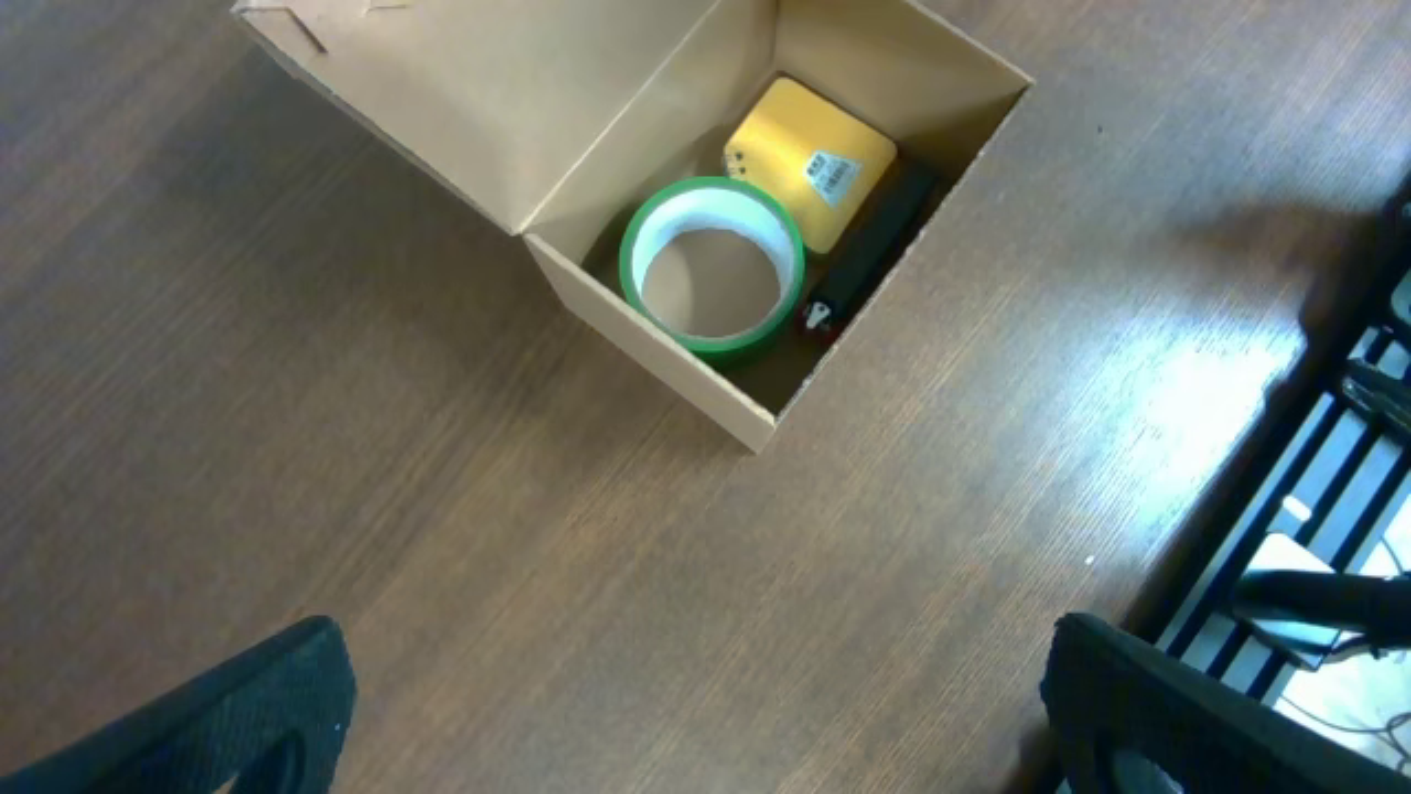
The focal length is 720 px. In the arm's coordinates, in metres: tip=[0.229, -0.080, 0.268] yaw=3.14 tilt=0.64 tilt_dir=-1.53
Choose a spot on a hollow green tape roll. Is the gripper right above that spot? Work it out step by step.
Hollow green tape roll: pixel (708, 201)
Where the gripper would land: (720, 562)
Offset right in the picture: about -0.006 m
Offset up in the picture: about 0.181 m
Picture right, in the arm's axes = (cos(yaw), sin(yaw)) = (cos(3.14), sin(3.14)) = (-1.000, 0.002)
Picture up, in the arm's axes = (-sin(yaw), cos(yaw)) = (-0.002, -1.000)
Move = offset right * picture right + offset up * picture up = -0.006 * (-1.000, 0.002) + 0.181 * (-0.002, -1.000) = (0.006, -0.181) m
Goal = tip + move = (0.229, -0.080) + (0.006, -0.181) = (0.235, -0.261) m
Distance to move = sqrt(0.006^2 + (-0.181)^2) = 0.181 m
Lined up (within 0.02 m)? 0.181 >= 0.02, so no
